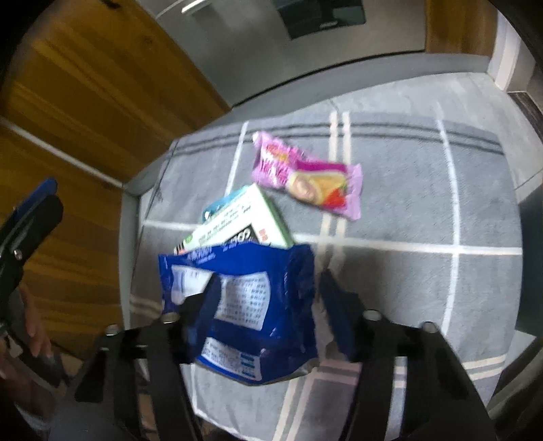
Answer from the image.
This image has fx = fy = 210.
Q1. Determine whether the blue wipes pack at x=244, y=305 is positioned farther from the camera than the mat at x=407, y=204.
A1. No

Q2. What's the range from the camera to the spot at x=291, y=165 (inches)? A rough figure will do.
A2. Along the camera's viewing axis, the spot at x=291, y=165 is 7 in out.

Q3. the depth at the spot at x=152, y=89 (inches)? A rough figure will do.
A3. The spot at x=152, y=89 has a depth from the camera of 13 in.

Q4. From this vantage point, how far off is the spot at x=255, y=348 (inches)? A rough figure will do.
A4. The depth of the spot at x=255, y=348 is 4 in.

Q5. Work out how far the spot at x=296, y=50 is from the camera's viewpoint. Report lengths in inches. A rough figure will do.
A5. The z-distance from the camera to the spot at x=296, y=50 is 13 in.

Q6. Need to know the nearer one: the spot at x=416, y=169 or the spot at x=366, y=347.
A6. Of the spot at x=366, y=347 and the spot at x=416, y=169, the one nearer the lens is the spot at x=366, y=347.

Q7. how far the mat at x=407, y=204 from the blue wipes pack at x=244, y=305
Report lengths in inches. A rough figure will do.
A7. The straight-line distance between the mat at x=407, y=204 and the blue wipes pack at x=244, y=305 is 6 in.

Q8. depth of the spot at x=103, y=205
Report lengths in inches. A rough figure will do.
A8. The z-distance from the camera to the spot at x=103, y=205 is 20 in.

